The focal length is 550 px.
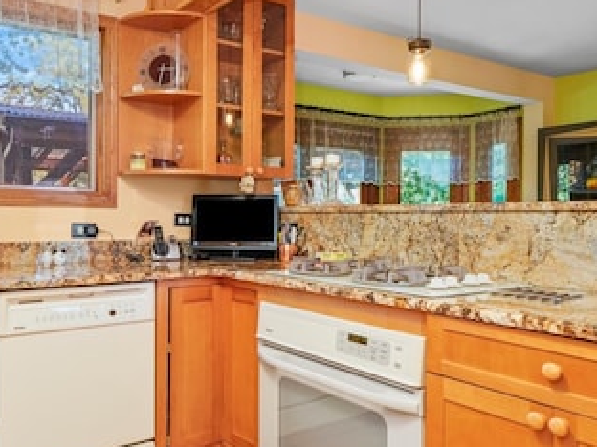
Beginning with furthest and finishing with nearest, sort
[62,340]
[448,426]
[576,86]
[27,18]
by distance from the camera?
[576,86], [27,18], [62,340], [448,426]

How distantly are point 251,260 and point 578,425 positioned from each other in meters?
1.68

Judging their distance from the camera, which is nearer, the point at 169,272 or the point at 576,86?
the point at 169,272

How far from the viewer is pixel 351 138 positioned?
204 inches

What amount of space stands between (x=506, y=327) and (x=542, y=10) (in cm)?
285

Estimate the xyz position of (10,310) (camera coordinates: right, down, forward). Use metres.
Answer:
(-1.00, 0.30, 1.81)

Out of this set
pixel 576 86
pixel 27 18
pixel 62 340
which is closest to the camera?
pixel 62 340

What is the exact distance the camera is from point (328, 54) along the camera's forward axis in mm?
3515

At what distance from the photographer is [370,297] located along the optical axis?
5.50 ft

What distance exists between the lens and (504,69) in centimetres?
486

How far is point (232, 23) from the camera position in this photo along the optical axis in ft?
8.97

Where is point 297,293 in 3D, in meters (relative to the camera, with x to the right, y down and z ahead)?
(-0.02, 0.25, 2.00)

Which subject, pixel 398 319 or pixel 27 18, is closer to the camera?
pixel 398 319

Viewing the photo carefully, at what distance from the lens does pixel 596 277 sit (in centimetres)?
177

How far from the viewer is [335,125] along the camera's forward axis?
5030 mm

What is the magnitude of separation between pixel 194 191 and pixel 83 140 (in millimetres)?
646

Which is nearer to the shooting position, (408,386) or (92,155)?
(408,386)

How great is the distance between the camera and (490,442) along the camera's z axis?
1.44m

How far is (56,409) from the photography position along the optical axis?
194 centimetres

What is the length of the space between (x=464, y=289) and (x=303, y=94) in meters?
3.44

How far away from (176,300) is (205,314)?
154 millimetres

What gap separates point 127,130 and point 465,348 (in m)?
1.95

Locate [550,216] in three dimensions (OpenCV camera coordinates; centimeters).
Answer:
(80, -3, 189)
